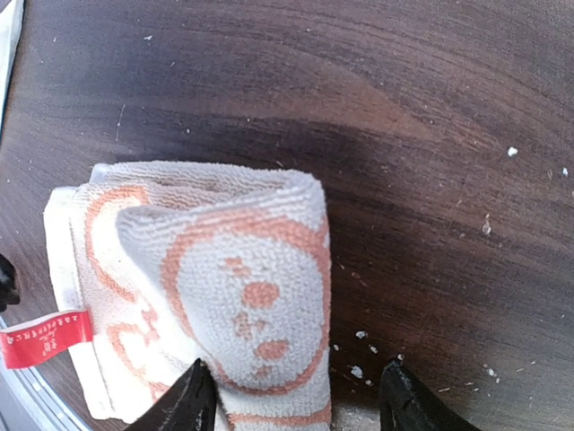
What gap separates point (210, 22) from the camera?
0.109 metres

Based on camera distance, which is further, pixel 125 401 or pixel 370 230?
pixel 125 401

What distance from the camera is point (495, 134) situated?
7.9cm

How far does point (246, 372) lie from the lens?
0.071 meters

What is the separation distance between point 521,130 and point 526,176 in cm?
1.5

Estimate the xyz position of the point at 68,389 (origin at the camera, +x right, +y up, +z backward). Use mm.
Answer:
(-181, -142, -172)

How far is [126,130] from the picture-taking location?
0.415 feet

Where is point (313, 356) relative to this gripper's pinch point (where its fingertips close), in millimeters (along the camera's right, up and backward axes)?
(4, 18, 20)

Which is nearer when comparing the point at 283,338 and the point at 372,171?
the point at 283,338

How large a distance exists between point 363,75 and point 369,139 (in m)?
0.022

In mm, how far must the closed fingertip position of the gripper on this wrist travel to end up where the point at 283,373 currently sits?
26

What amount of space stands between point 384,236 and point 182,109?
0.092 m

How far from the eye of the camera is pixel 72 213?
4.02 inches

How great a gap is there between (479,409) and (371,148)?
10.4cm

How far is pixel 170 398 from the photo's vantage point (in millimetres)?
67

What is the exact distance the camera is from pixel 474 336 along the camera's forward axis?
0.084 meters

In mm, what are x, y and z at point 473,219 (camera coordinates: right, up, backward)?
(56, -2, -83)

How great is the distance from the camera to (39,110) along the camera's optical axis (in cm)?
16.1

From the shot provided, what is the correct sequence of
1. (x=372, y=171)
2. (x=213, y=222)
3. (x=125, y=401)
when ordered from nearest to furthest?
(x=213, y=222)
(x=372, y=171)
(x=125, y=401)

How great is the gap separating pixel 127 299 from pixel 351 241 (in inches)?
3.53

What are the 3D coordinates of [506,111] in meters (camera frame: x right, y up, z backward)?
(0.068, 0.032, -0.077)

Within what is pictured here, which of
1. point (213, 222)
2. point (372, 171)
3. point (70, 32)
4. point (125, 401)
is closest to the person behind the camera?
point (213, 222)

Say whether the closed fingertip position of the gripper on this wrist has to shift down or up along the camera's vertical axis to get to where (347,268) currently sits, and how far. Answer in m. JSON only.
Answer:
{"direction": "up", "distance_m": 0.037}

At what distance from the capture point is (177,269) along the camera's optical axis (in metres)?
0.067

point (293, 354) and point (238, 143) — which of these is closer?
point (293, 354)

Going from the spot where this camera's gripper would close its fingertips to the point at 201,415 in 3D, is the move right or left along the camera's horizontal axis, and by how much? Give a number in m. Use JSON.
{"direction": "left", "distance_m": 0.030}

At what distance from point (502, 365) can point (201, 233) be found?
0.351 feet
